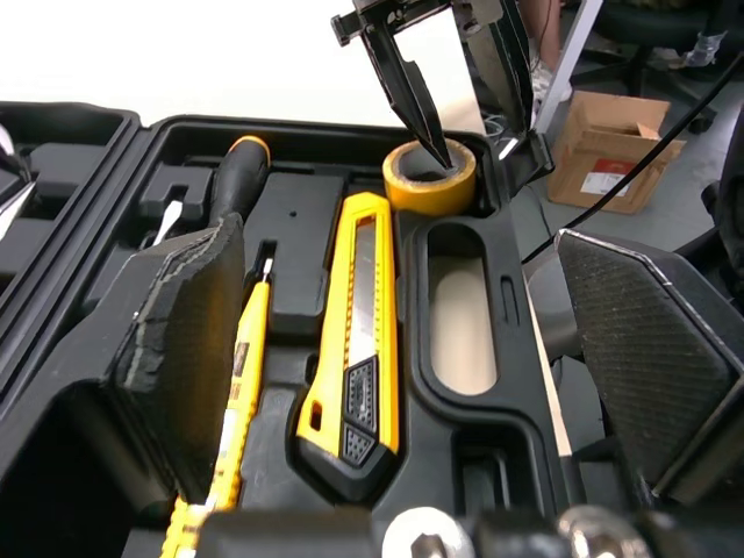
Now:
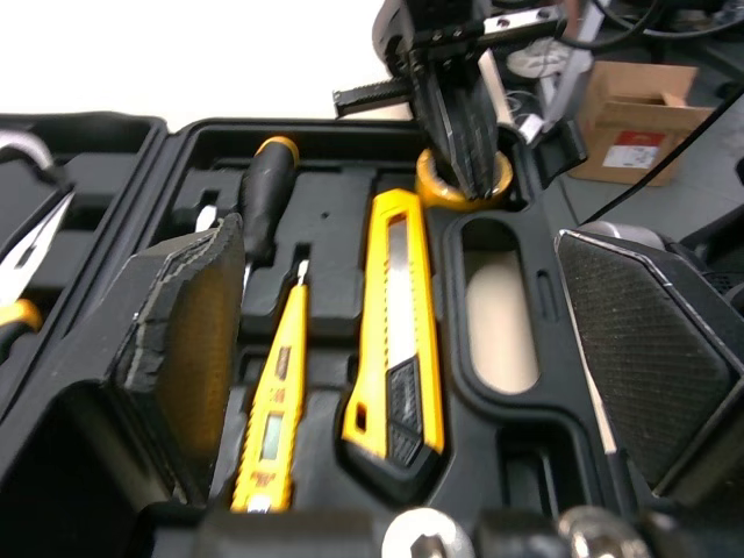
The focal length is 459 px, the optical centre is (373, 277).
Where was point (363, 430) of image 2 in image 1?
[317, 428]
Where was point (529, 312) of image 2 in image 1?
[491, 316]
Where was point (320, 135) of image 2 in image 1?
[294, 136]
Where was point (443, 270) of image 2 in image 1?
[408, 272]
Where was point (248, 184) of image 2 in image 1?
[217, 180]
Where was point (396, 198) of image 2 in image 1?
[367, 200]
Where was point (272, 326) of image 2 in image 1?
[232, 321]
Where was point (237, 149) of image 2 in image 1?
[209, 146]
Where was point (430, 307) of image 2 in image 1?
[393, 308]
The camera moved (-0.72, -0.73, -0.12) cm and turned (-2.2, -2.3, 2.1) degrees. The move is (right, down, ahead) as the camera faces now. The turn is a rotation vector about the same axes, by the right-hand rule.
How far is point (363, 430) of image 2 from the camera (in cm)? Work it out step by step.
In image 1: (317, 428)
Lens distortion: small
Without the rotation = (317, 428) rotated by (2.2, 2.3, -2.1) degrees = (341, 410)
Parallax in x = 341 - 363 = -22 px
Pixels from centre = 341 - 373 = -32 px
Depth = (focal length * move right - pixels from centre * move ahead) / parallax = (459 * (-0.72) - (-32) * (-0.12)) / (-22) = (-330.48 - 3.84) / (-22) = -334.32 / (-22) = 15.2 cm
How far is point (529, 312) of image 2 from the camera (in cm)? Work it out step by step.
In image 1: (491, 316)
Lens distortion: small
Without the rotation = (491, 316) rotated by (2.2, 2.3, -2.1) degrees = (512, 294)
Parallax in y = 294 - 312 = -18 px
Pixels from centre = 294 - 277 = 17 px
Depth = (focal length * move down - pixels from centre * move ahead) / parallax = (459 * (-0.73) - 17 * (-0.12)) / (-18) = (-335.07 - (-2.04)) / (-18) = -333.03 / (-18) = 18.5 cm
